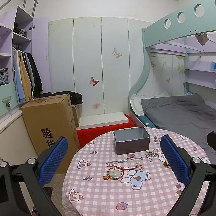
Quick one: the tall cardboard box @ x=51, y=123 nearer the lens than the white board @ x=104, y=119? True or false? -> True
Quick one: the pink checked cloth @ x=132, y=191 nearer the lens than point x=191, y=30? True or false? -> True
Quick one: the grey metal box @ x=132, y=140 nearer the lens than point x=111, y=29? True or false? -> True
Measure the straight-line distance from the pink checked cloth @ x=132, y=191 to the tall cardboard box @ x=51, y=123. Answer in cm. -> Going straight from the pink checked cloth @ x=132, y=191 to the tall cardboard box @ x=51, y=123 covers 84.9 cm.
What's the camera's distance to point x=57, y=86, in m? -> Point x=57, y=86 appears at a camera distance of 1.495 m.
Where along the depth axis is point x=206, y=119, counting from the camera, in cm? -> The range from the camera to point x=206, y=119 is 91.6 cm.
